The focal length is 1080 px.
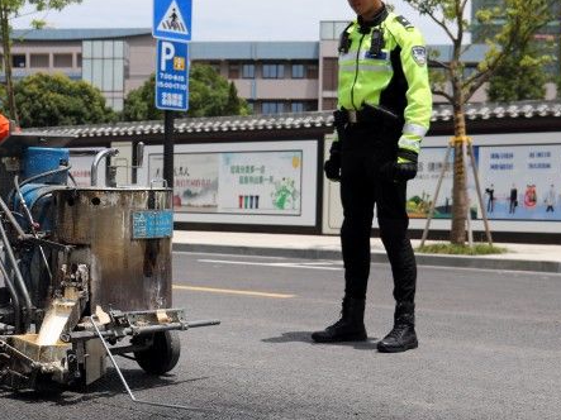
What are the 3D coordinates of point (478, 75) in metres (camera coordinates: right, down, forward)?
(3.44, -2.34, 19.29)

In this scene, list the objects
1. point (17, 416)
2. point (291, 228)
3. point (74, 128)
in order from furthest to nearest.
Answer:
point (74, 128)
point (291, 228)
point (17, 416)

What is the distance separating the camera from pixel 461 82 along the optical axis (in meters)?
19.1

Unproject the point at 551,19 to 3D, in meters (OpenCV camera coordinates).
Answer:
(4.92, -3.46, 20.25)

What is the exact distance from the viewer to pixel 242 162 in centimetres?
2556

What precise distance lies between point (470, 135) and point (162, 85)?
6.87 meters

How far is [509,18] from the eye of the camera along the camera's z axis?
64.5 ft

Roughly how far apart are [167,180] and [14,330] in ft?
51.6

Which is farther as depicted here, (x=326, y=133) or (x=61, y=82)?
(x=61, y=82)

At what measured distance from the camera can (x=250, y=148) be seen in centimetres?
2546

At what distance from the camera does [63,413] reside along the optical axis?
14.1 feet

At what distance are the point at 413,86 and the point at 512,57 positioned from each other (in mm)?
15168

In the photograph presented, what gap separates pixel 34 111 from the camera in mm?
63249

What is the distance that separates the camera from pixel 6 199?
5.02m

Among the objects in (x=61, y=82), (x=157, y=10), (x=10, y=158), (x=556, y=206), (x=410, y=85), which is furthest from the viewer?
(x=61, y=82)

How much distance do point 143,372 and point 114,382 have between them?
30 cm

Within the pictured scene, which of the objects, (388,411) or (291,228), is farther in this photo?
(291,228)

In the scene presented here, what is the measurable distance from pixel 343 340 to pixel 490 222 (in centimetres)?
1545

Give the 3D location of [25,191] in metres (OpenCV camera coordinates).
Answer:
(-1.18, -0.09, 4.96)

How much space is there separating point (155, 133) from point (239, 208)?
356 cm

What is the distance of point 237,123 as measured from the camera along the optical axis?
25796 mm

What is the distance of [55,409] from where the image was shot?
436cm

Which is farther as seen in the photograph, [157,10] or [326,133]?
[326,133]
